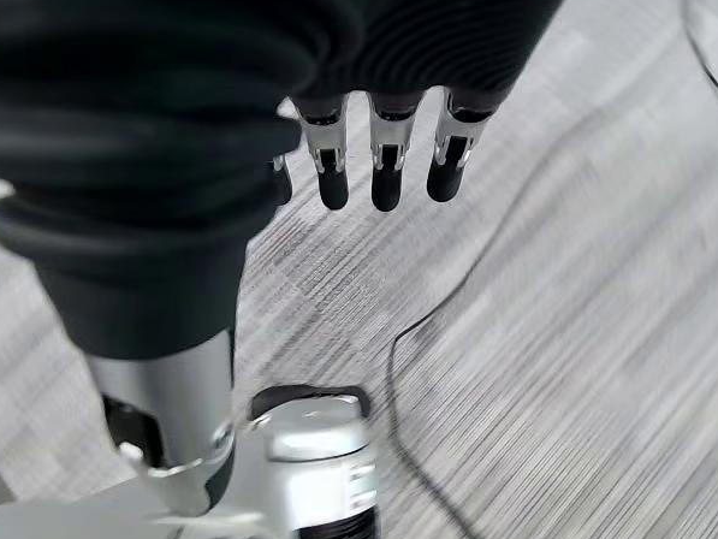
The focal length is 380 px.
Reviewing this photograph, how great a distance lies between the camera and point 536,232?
643 millimetres

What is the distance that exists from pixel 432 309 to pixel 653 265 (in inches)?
14.58

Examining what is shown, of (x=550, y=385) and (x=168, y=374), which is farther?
(x=550, y=385)

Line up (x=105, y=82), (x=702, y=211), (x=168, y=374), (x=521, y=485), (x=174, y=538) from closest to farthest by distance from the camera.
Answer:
(x=105, y=82) < (x=168, y=374) < (x=174, y=538) < (x=521, y=485) < (x=702, y=211)

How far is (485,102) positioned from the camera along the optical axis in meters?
0.096

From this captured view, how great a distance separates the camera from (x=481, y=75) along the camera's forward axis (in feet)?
0.263

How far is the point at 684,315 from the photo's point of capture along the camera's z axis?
1.978 feet

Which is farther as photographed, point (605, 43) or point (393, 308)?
point (605, 43)

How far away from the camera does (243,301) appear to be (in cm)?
60.3

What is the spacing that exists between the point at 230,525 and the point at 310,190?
0.508 metres

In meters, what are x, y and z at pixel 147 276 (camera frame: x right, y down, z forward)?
(-0.030, 0.001, 0.052)

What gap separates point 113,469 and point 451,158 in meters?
0.661

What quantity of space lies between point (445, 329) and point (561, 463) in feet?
0.856

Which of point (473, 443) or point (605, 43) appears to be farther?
point (605, 43)

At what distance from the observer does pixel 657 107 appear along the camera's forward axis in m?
0.691

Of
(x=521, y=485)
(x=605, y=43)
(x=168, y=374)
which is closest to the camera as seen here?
(x=168, y=374)

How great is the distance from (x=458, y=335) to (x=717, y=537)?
17.98 inches

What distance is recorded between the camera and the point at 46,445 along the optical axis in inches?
22.03

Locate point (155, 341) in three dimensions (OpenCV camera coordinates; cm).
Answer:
(-3.3, 1.2, 6.0)

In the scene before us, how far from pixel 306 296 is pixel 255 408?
18.5 centimetres

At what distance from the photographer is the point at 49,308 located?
2.018 ft

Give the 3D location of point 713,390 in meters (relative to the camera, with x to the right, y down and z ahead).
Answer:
(0.535, 0.183, 0.570)

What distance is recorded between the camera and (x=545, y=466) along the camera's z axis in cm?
55.7
